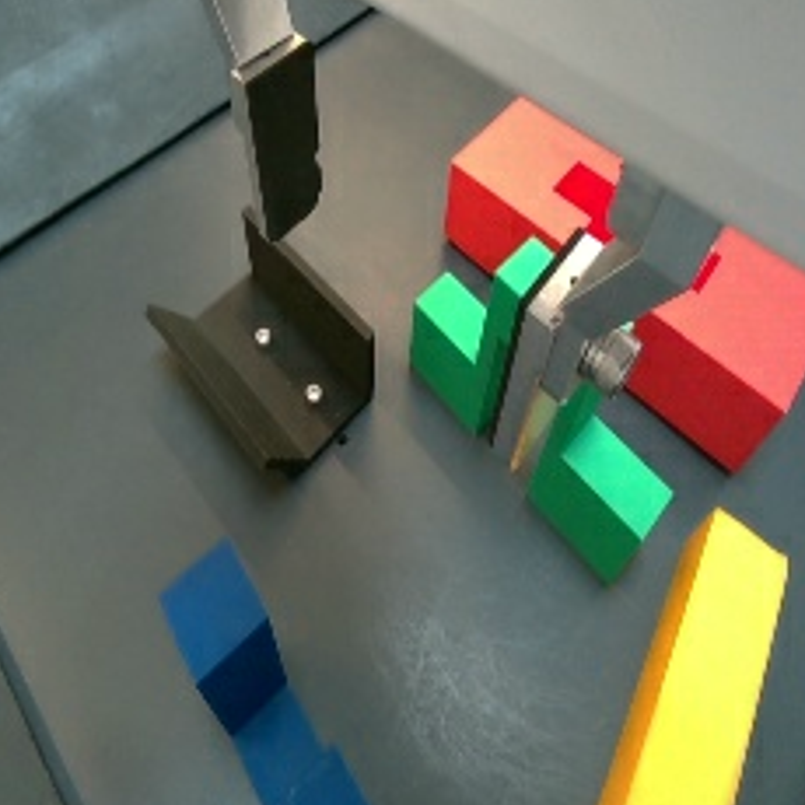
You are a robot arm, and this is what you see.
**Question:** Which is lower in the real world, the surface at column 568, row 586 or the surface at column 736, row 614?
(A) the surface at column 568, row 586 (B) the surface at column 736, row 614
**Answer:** A

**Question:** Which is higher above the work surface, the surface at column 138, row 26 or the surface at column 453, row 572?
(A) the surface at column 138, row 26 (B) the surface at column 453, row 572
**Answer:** A

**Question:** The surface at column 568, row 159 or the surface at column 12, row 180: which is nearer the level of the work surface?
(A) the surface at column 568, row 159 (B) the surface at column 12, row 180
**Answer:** B

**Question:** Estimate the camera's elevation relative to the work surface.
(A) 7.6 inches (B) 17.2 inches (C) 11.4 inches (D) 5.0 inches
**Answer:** C

